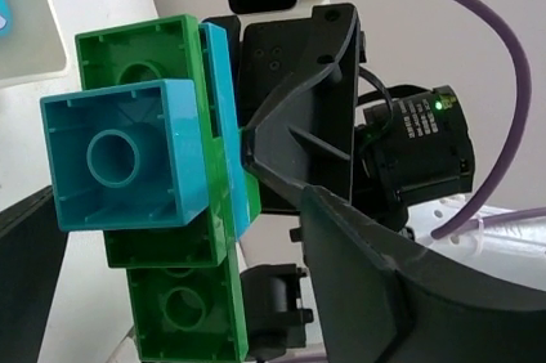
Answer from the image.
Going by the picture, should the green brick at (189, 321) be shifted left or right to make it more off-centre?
left
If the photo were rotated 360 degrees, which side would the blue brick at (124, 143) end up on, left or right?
left
